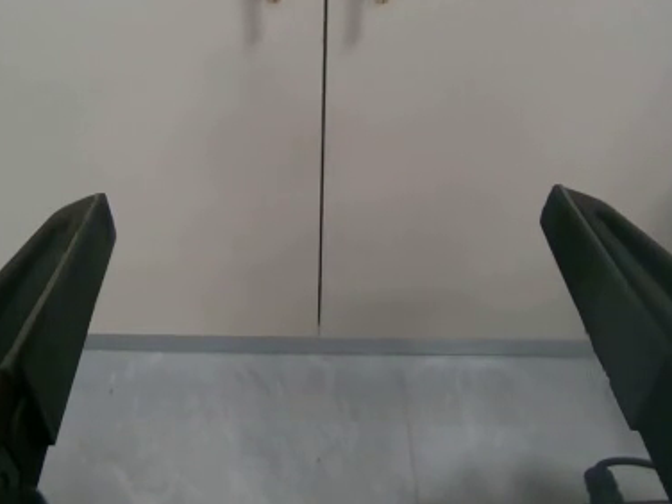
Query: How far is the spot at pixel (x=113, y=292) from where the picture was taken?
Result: about 65.5 centimetres
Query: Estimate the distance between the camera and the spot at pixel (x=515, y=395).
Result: about 81.3 centimetres
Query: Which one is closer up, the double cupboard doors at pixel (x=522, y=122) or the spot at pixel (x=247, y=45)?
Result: the spot at pixel (x=247, y=45)
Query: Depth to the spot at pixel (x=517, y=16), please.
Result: about 44.9 centimetres
